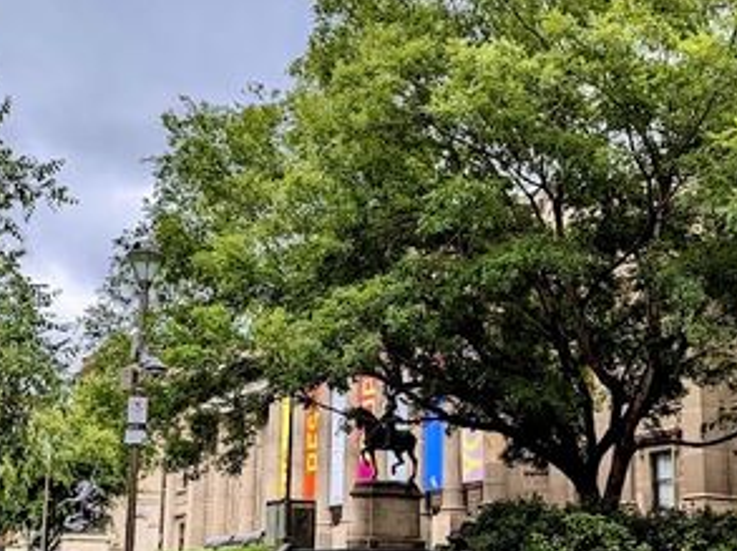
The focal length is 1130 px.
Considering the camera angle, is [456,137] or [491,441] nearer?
[456,137]

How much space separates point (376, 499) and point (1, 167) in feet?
54.5

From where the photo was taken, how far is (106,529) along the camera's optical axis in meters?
61.3

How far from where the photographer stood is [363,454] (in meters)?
31.9

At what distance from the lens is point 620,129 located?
69.1 ft

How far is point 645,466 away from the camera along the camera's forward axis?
37926 millimetres

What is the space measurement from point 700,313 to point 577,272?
250 cm

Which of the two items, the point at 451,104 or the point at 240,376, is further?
the point at 240,376

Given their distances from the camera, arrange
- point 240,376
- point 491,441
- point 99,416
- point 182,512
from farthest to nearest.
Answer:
point 182,512, point 491,441, point 99,416, point 240,376

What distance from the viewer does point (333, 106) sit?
22785 millimetres

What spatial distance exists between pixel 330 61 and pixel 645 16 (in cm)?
857

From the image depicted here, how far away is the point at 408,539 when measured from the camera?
105 feet

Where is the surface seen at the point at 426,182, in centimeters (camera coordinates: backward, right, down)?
(-2217, 113, -178)

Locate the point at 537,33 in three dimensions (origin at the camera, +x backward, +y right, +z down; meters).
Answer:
(-22.12, 3.24, -4.58)

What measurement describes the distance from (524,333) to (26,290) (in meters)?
10.8

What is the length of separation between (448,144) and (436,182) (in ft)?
3.67

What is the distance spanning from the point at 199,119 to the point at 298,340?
965 cm

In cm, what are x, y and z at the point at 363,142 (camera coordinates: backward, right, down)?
(-2241, -9, -256)

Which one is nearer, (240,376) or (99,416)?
(240,376)

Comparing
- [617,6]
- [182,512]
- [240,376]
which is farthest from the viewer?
[182,512]

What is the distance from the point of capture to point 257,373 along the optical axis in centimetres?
2430

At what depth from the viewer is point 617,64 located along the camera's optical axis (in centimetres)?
1949

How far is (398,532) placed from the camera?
32.1 m
